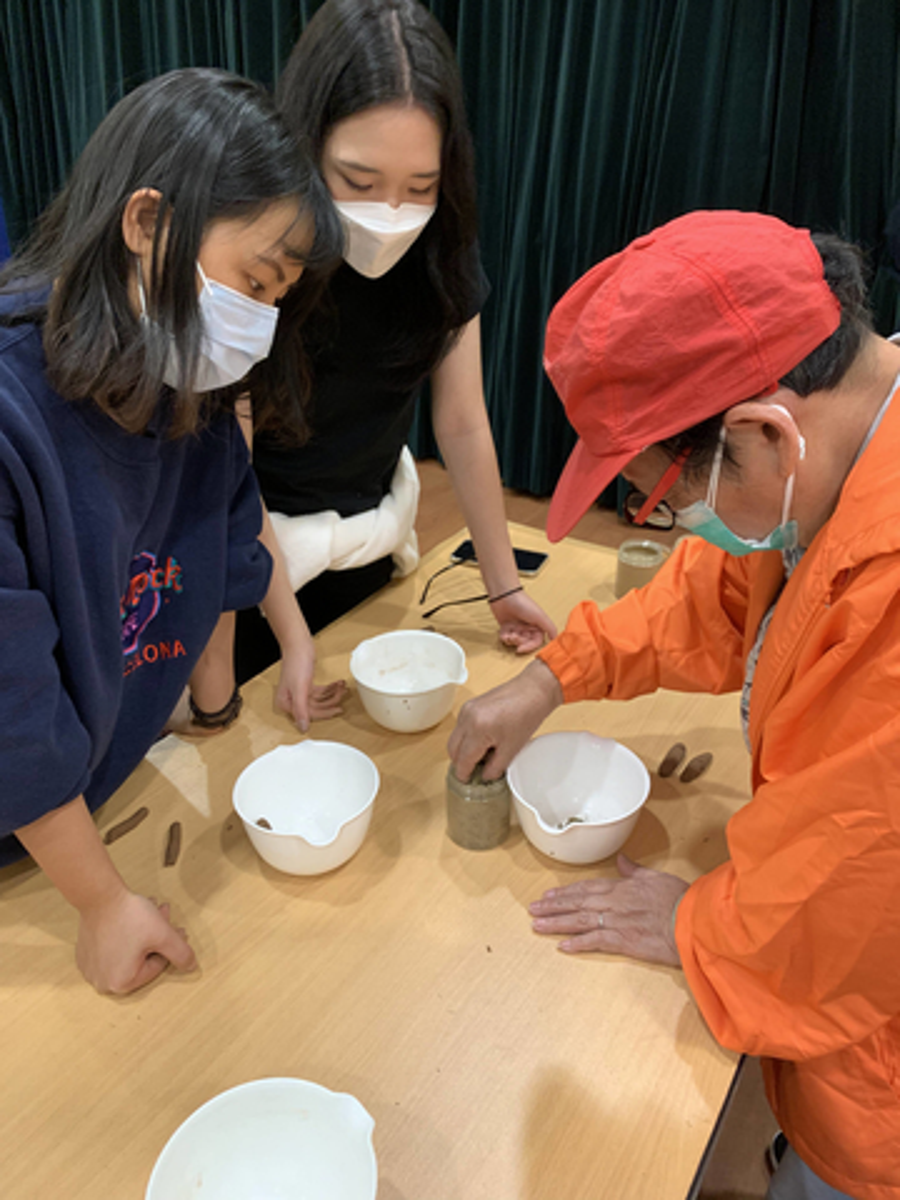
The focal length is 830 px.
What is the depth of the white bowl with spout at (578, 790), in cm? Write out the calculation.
Edges: (508, 784), (650, 784)
Physical span ~ 17.9 cm
Span in pixels = 650 - 508 = 142 px
Distance from the camera = focal length * physical span / span in pixels = 830 * 17.9 / 142 = 104.6 cm
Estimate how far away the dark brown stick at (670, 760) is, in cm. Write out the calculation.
Edges: (682, 743), (662, 778)
Physical span ~ 5.4 cm
Span in pixels = sqrt((682 - 662)**2 + (778 - 743)**2) = 40 px
Distance from the camera = focal length * physical span / span in pixels = 830 * 5.4 / 40 = 112.0 cm
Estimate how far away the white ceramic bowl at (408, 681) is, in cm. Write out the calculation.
Edges: (350, 672), (467, 672)
Physical span ~ 18.0 cm
Span in pixels = 467 - 350 = 117 px
Distance from the camera = focal length * physical span / span in pixels = 830 * 18.0 / 117 = 127.7 cm
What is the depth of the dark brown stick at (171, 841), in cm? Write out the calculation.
Edges: (177, 821), (170, 867)
Physical span ~ 5.3 cm
Span in pixels = sqrt((177 - 170)**2 + (867 - 821)**2) = 47 px
Distance from the camera = focal length * physical span / span in pixels = 830 * 5.3 / 47 = 93.6 cm
